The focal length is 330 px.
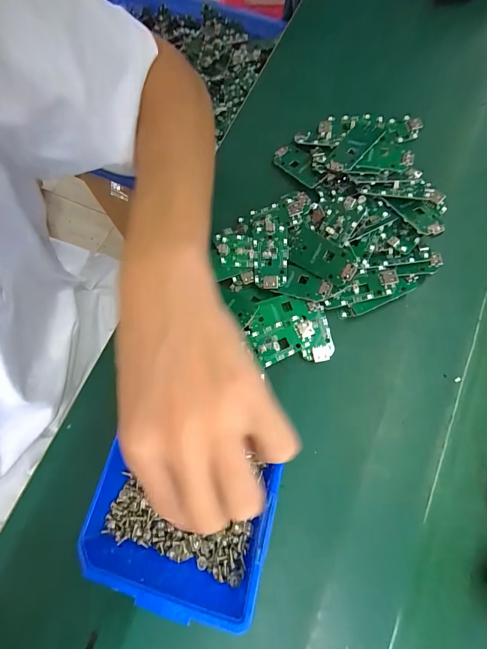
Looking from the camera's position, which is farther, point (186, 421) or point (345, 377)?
point (345, 377)

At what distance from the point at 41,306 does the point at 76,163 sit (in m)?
0.15

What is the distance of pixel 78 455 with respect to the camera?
296 millimetres

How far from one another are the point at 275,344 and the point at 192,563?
168mm

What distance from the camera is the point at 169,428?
0.482 feet

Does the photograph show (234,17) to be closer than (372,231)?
No

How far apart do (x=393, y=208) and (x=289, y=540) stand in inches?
11.34

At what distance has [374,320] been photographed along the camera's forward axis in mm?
284

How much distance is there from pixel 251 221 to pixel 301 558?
290 mm

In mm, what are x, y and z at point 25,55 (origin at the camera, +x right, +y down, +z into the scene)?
(-114, -141, 171)

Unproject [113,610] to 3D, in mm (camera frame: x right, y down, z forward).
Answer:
(-113, 248, 285)

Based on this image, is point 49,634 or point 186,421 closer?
point 186,421

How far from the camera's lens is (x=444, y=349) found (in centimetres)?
27.3

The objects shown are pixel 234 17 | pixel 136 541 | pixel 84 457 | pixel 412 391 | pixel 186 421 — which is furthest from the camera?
pixel 234 17

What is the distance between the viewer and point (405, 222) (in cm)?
28.5

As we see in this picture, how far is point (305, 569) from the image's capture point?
24.3cm

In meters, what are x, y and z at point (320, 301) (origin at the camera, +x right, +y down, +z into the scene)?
(0.067, -0.020, 0.284)

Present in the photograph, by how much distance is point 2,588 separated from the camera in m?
0.27

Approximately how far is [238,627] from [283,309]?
0.701ft

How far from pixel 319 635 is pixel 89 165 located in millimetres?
367

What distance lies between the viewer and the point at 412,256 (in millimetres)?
286

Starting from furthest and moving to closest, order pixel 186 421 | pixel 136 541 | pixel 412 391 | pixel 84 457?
pixel 84 457 > pixel 412 391 > pixel 136 541 > pixel 186 421

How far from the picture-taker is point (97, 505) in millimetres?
231
